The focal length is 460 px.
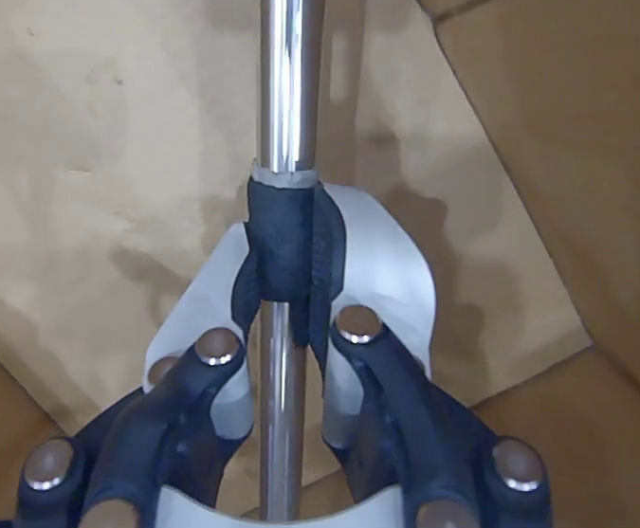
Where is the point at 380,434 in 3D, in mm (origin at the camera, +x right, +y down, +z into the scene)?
(9, 29, 80)

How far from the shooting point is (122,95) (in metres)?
0.16

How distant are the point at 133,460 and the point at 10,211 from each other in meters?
0.15

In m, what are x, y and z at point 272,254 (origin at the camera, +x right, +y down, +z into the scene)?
(-0.014, -0.001, 0.117)

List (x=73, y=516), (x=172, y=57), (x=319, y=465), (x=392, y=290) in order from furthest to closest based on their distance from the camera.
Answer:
1. (x=319, y=465)
2. (x=172, y=57)
3. (x=392, y=290)
4. (x=73, y=516)

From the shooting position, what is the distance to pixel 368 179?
0.585ft

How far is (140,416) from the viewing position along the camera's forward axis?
75 mm

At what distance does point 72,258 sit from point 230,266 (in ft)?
0.38

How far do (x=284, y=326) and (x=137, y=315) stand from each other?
101 millimetres

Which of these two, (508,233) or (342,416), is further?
(508,233)

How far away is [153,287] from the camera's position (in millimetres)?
194

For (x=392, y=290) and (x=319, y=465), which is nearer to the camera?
(x=392, y=290)

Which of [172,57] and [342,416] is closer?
[342,416]

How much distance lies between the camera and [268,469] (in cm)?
15.0

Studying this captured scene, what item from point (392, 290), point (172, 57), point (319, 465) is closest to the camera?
point (392, 290)

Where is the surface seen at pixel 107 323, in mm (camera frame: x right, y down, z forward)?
(-96, 28, 200)

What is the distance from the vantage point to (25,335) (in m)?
0.20

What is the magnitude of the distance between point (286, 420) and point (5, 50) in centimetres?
16.3

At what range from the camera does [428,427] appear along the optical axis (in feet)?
0.25

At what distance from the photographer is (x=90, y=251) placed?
0.609 ft

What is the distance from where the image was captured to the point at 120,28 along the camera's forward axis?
5.92 inches

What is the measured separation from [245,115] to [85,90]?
6.0cm

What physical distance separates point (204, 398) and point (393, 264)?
0.05 metres
